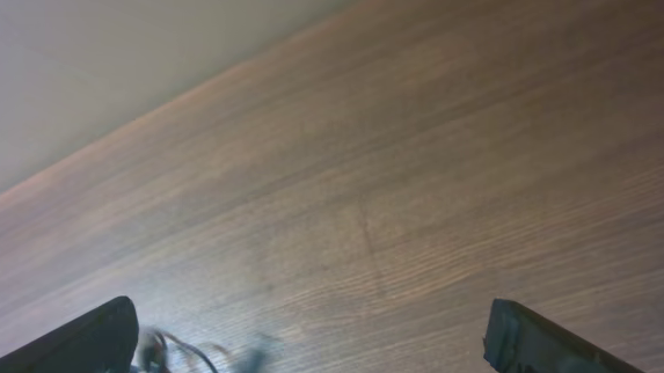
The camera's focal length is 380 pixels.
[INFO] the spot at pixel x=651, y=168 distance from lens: 11.0 inches
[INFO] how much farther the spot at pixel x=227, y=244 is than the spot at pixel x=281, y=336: 2.5 inches
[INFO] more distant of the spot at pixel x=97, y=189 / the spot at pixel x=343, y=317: the spot at pixel x=97, y=189
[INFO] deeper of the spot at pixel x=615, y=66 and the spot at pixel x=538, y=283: the spot at pixel x=615, y=66
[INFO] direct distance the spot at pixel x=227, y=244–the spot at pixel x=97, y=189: 10.0 inches
